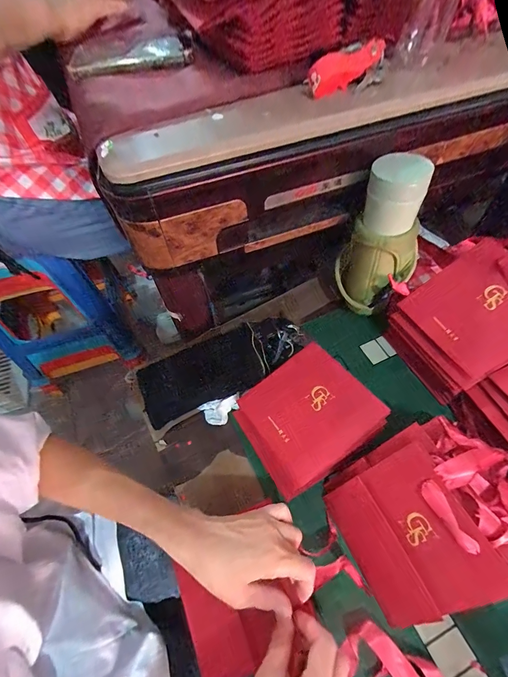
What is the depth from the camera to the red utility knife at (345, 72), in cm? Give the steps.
Edges: (304, 82), (384, 55)
Physical size parallel to the image plane ≈ 9.5 cm
Size in the image = √((384 − 304)² + (82 − 55)²) = 84 px
Focal length ≈ 310 px
Depth = focal length × physical size / size in the image = 310 × 9.5 / 84 = 35.1 cm
